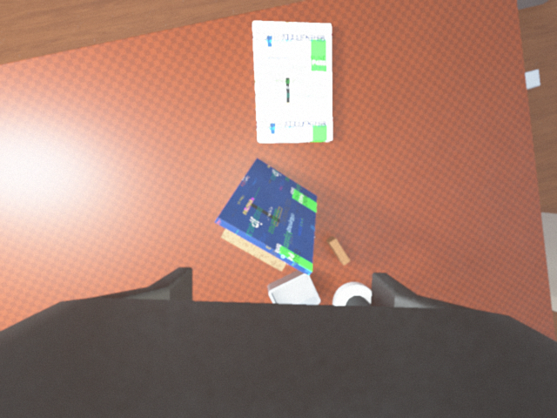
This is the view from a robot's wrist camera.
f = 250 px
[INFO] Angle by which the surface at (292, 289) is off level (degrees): 0
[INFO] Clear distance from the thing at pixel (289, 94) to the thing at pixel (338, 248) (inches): 7.6
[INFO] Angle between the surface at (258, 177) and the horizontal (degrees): 59
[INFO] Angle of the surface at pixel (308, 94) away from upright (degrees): 90
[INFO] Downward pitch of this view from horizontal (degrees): 81
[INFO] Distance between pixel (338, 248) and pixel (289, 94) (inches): 12.3
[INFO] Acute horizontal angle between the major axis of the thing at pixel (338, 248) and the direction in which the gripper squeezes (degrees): 55
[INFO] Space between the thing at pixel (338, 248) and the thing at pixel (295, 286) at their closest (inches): 2.8
